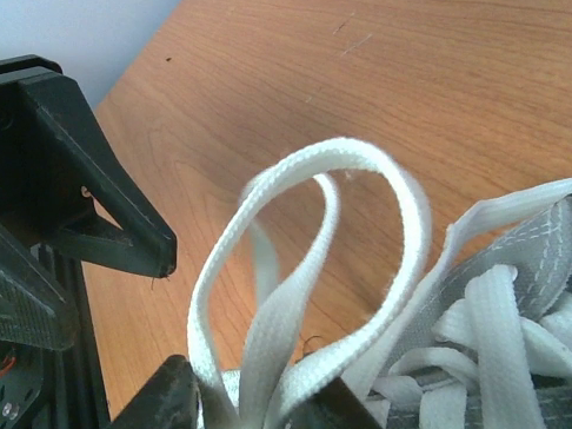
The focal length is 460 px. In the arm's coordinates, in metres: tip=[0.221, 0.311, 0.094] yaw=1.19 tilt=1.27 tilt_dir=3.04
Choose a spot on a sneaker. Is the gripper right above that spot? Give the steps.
Sneaker: pixel (481, 362)
Where the gripper would land: (243, 378)
Gap right in the picture ≈ 0.038 m
Gap up in the picture ≈ 0.005 m
Picture right, in the arm's axes = (cos(yaw), sin(yaw)) = (cos(1.19), sin(1.19)) = (0.372, 0.928)
Picture up, in the arm's axes = (-sin(yaw), cos(yaw)) = (-0.928, 0.372)
Move = gap right × picture right + gap up × picture up = 0.038 × (0.372, 0.928) + 0.005 × (-0.928, 0.372) = (0.009, 0.037) m
New position = tip + move = (0.221, 0.311) + (0.009, 0.037) = (0.230, 0.348) m
Distance to move = √(0.009² + 0.037²) = 0.038 m
Lined up (within 0.02 m)? 0.038 ≥ 0.02, so no
